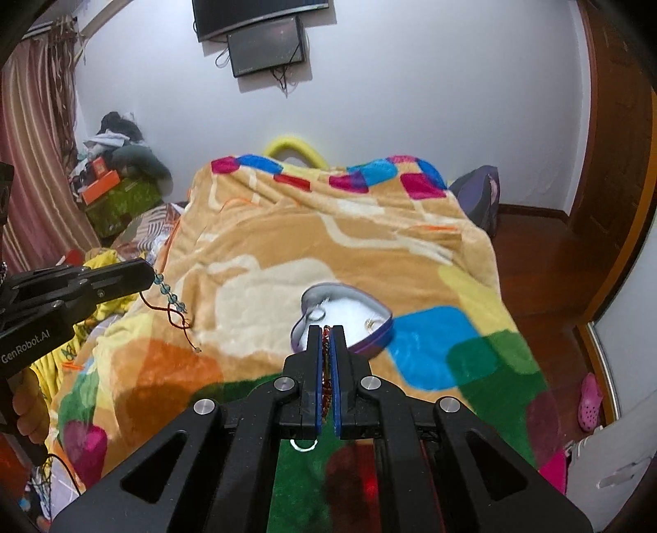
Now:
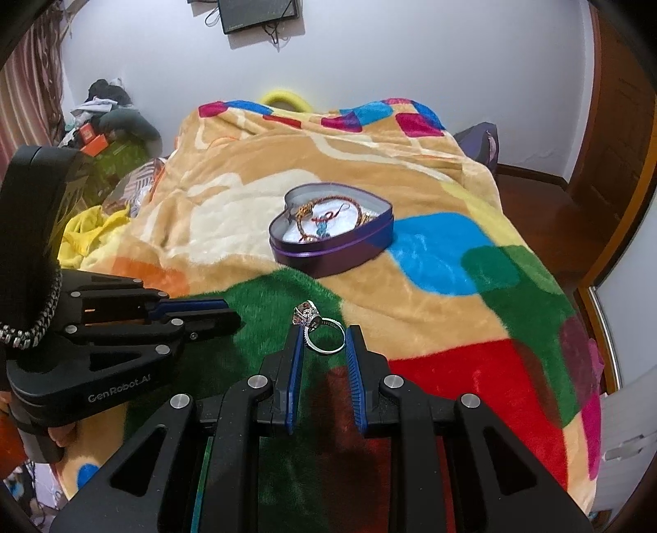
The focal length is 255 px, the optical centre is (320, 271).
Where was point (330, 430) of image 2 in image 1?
[339, 488]
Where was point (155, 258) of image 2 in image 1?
[188, 343]
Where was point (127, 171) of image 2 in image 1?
[139, 211]
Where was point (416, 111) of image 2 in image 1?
[420, 170]
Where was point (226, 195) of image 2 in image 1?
[246, 278]
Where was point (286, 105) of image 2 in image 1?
[294, 152]
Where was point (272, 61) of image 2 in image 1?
[280, 106]
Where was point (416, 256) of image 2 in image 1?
[409, 356]
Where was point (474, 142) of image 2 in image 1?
[475, 188]
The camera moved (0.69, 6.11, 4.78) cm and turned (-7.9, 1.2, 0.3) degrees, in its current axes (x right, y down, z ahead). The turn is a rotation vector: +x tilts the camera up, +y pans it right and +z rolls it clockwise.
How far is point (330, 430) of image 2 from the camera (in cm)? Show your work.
In image 1: (339, 488)
Lens distortion: too large to triangulate
Depth ~ 11.3 cm
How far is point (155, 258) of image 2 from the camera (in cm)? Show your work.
In image 1: (188, 343)
Lens distortion: too large to triangulate
Depth ~ 21.7 cm
